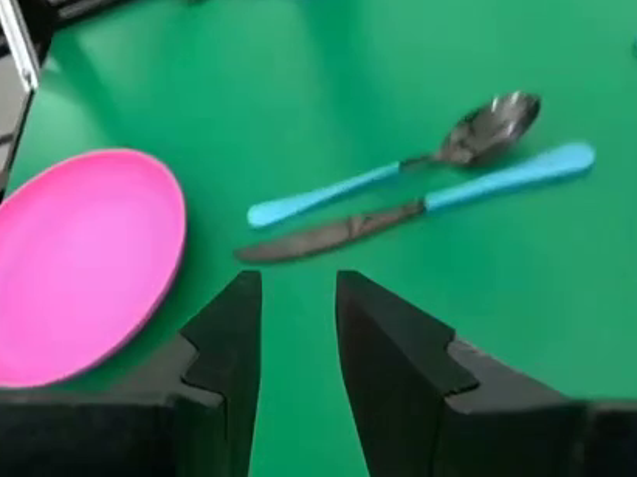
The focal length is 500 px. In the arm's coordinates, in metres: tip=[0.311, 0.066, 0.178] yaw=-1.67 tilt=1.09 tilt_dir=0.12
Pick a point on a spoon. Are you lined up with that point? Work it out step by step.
Spoon: pixel (442, 155)
Going straight down, the gripper lands at: (422, 457)
Offset right in the image ≈ 0.051 m
Offset up in the image ≈ 0.179 m
Image right, in the arm's axes = (cos(yaw), sin(yaw)) = (cos(-1.67), sin(-1.67)) = (-0.099, -0.995)
Image up, in the arm's axes = (-sin(yaw), cos(yaw)) = (0.995, -0.099)
Move = offset right × image right + offset up × image up = 0.051 × (-0.099, -0.995) + 0.179 × (0.995, -0.099) = (0.173, -0.068) m
Goal = tip + move = (0.311, 0.066) + (0.173, -0.068) = (0.484, -0.002) m
Distance to move = √(0.173² + (-0.068)²) = 0.186 m
Lined up (within 0.02 m)? 0.186 ≥ 0.02, so no
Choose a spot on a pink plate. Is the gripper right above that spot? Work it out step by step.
Pink plate: pixel (72, 260)
Going straight down, the gripper lands at: (422, 457)
Offset right in the image ≈ -0.229 m
Offset up in the image ≈ 0.154 m
Image right, in the arm's axes = (cos(yaw), sin(yaw)) = (cos(-1.67), sin(-1.67)) = (-0.099, -0.995)
Image up, in the arm's axes = (-sin(yaw), cos(yaw)) = (0.995, -0.099)
Move = offset right × image right + offset up × image up = -0.229 × (-0.099, -0.995) + 0.154 × (0.995, -0.099) = (0.176, 0.213) m
Goal = tip + move = (0.311, 0.066) + (0.176, 0.213) = (0.487, 0.279) m
Distance to move = √(0.176² + 0.213²) = 0.276 m
Lined up (within 0.02 m)? 0.276 ≥ 0.02, so no
